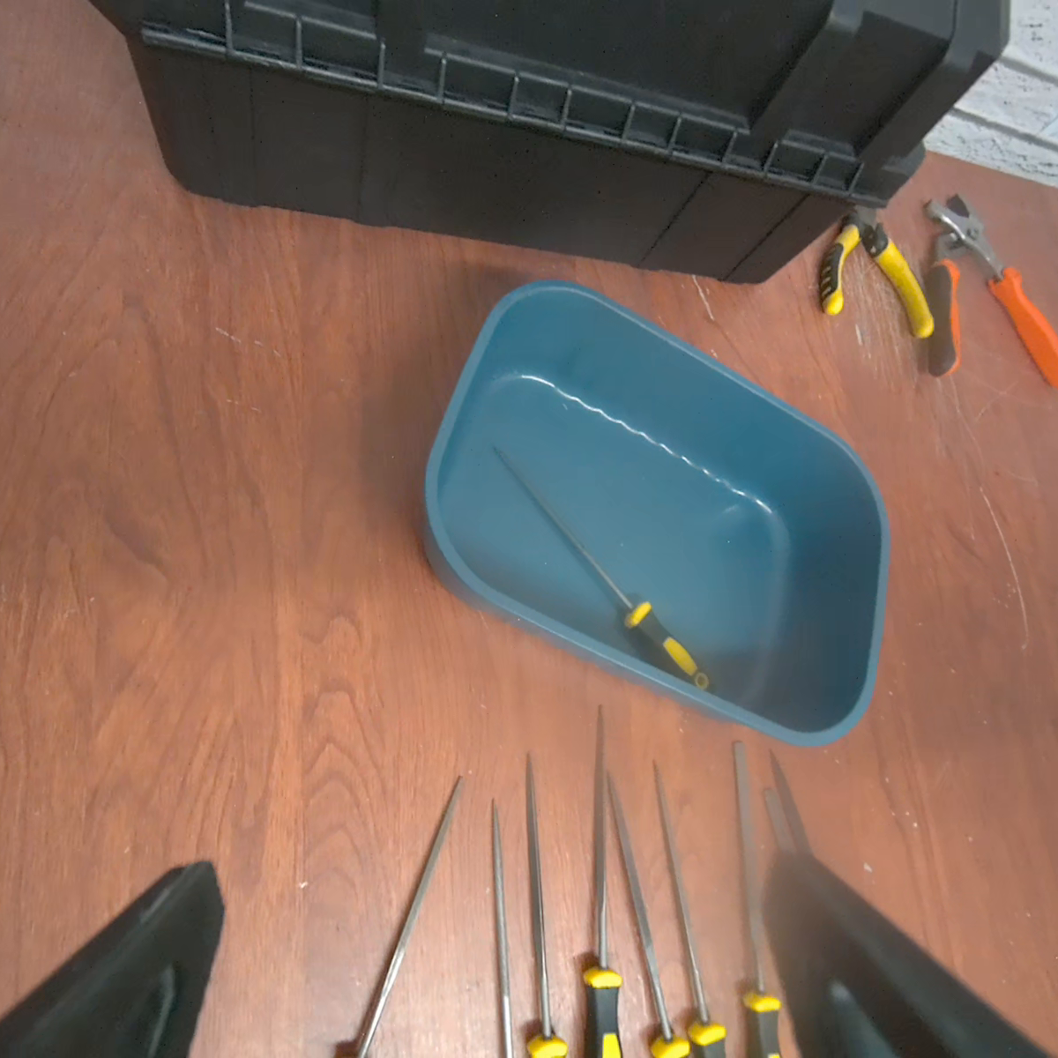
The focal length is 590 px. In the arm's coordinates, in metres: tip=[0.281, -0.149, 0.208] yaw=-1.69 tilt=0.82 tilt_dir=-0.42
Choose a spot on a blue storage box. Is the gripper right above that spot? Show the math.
Blue storage box: at (725, 509)
Spot straight below the gripper: (371, 783)
Gap right in the picture ≈ 0.208 m
Gap up in the picture ≈ 0.146 m
Picture right, in the arm's axes = (cos(yaw), sin(yaw)) = (cos(-1.69), sin(-1.69)) = (-0.119, -0.993)
Picture up, in the arm's axes = (-sin(yaw), cos(yaw)) = (0.993, -0.119)
Move = gap right × picture right + gap up × picture up = 0.208 × (-0.119, -0.993) + 0.146 × (0.993, -0.119) = (0.120, -0.224) m
Target = tip + move = (0.281, -0.149) + (0.120, -0.224) = (0.401, -0.373) m
Distance to move = √(0.120² + (-0.224)²) = 0.254 m
Lined up (within 0.02 m)? 0.254 ≥ 0.02, so no
